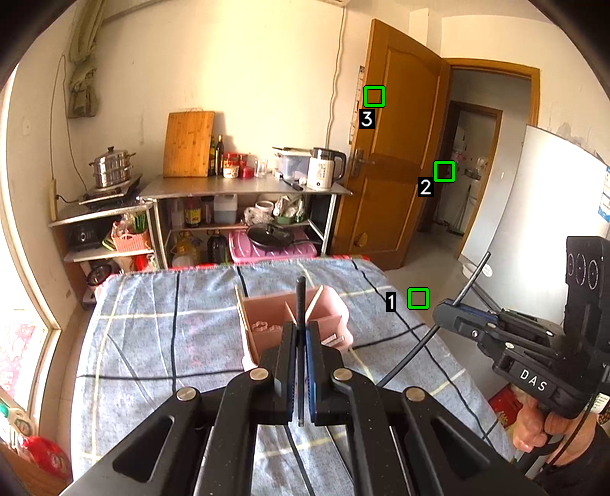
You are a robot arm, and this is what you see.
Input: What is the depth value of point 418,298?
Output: about 1.77 m
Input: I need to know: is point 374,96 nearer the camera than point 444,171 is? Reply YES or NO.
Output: YES
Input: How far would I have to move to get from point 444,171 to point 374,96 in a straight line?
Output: about 2.24 m
